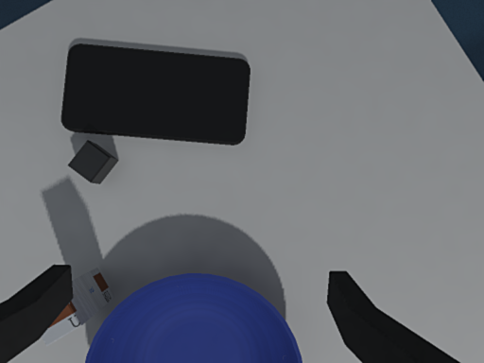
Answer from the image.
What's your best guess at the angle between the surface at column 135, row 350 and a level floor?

36°.

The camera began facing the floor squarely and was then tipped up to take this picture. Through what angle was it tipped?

4°.

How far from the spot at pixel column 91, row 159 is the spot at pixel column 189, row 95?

8.9 cm.

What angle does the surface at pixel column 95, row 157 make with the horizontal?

0°.

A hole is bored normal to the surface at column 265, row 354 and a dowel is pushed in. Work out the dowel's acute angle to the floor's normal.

40°.

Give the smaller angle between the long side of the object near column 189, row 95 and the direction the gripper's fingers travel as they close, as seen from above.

3°.

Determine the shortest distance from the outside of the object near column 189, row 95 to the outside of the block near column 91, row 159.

0.8 cm.

